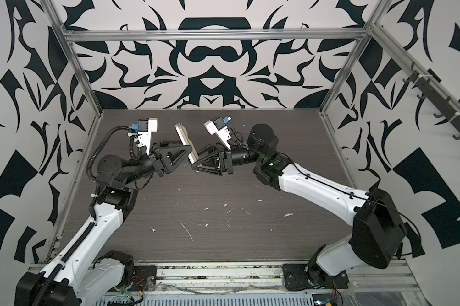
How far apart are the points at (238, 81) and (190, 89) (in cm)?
23.9
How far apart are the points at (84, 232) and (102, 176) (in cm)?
11.5
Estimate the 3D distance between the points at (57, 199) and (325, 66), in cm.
127.7
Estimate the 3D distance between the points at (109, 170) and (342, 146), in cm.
107.1
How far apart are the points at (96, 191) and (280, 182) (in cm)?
45.7
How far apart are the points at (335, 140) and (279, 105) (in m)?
0.322
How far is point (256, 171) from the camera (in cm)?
62.1
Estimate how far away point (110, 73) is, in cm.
109.7
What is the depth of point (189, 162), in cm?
61.6
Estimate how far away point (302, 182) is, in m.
0.545
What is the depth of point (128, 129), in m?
0.592
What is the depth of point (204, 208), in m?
0.904
